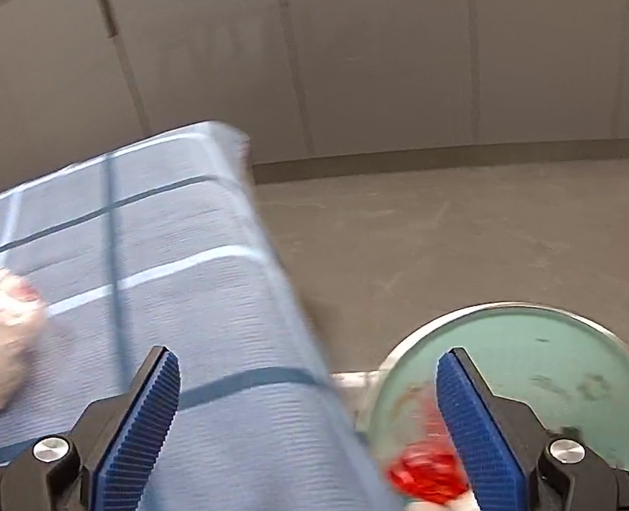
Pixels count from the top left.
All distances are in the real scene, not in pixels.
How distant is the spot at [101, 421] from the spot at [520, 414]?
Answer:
0.081 metres
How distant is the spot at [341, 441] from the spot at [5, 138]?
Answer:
1.492 metres
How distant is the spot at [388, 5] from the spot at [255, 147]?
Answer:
0.498 metres
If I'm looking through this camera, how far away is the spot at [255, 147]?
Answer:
1.224 metres
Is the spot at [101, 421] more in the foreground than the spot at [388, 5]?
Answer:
yep
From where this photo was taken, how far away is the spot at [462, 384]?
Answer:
0.098 metres
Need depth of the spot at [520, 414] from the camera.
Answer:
0.085 metres
